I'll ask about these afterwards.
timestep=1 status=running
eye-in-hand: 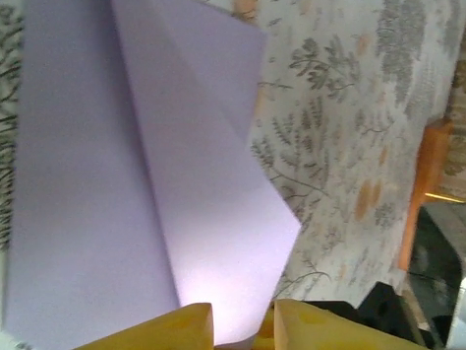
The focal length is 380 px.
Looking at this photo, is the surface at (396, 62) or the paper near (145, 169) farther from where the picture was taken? the surface at (396, 62)
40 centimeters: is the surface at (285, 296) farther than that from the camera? nope
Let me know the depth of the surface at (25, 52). 9.3 centimeters
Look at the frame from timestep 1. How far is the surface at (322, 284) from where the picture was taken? 30.6 centimeters
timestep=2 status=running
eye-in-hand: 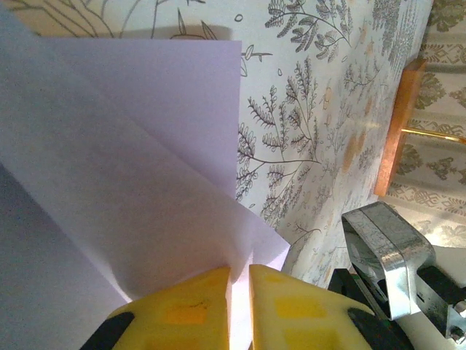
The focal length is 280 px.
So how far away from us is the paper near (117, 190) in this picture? 6.1 centimeters
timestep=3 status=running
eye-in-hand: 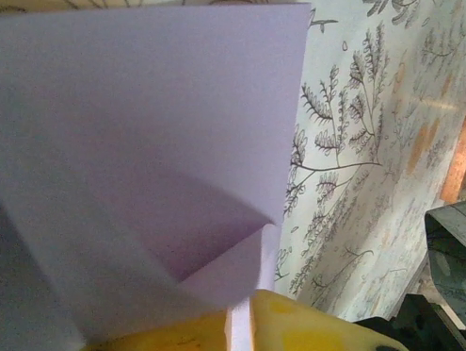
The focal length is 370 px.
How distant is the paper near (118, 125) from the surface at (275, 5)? 4.3 centimeters
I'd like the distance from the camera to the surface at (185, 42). 6.2 centimeters
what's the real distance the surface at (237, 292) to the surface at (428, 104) 20.3 centimeters
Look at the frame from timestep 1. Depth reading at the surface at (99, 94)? 11.1 centimeters
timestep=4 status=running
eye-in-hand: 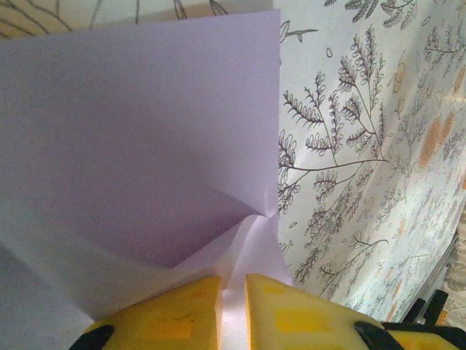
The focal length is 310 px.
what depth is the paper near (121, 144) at 5.9 centimeters
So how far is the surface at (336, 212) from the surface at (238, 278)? 6.6 centimeters
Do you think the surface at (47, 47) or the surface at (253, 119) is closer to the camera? the surface at (47, 47)
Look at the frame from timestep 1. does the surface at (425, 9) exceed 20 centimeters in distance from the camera yep
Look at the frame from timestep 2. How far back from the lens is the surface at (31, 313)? 6.2 centimeters
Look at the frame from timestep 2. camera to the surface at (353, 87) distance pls 22.1 centimeters
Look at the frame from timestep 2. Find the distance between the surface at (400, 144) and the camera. 49.3 centimeters
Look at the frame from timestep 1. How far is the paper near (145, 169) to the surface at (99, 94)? 3.0 centimeters
